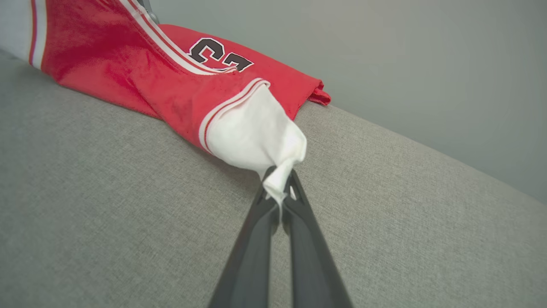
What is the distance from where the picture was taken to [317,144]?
0.227m

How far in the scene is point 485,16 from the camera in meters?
0.249

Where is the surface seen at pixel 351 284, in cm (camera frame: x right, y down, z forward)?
(5.9, 9.6, 15.2)

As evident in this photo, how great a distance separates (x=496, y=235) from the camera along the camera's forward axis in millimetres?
193

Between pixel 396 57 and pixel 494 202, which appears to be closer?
pixel 494 202

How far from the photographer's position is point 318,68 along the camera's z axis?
431 mm

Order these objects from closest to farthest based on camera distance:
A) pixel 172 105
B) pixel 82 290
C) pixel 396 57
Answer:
1. pixel 82 290
2. pixel 172 105
3. pixel 396 57

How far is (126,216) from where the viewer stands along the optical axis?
0.158m

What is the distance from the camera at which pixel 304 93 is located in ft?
0.847

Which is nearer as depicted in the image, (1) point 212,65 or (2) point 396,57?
(1) point 212,65

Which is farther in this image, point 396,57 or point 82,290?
point 396,57

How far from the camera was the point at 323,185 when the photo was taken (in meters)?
0.198

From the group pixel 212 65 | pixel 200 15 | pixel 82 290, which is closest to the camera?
pixel 82 290

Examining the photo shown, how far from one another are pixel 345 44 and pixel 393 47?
0.258 feet

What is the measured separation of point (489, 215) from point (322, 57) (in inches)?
13.69

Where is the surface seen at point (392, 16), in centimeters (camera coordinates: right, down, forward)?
(18.0, -20.5, 30.7)

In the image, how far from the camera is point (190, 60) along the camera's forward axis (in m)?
0.226

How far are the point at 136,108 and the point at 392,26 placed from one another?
37.0 cm

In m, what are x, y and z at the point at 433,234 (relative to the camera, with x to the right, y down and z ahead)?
(0.145, 0.073, 0.185)

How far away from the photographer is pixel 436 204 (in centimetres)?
20.5

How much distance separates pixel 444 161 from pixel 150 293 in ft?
1.044

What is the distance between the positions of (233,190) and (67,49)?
0.762 feet

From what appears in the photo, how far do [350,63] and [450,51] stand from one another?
0.486ft
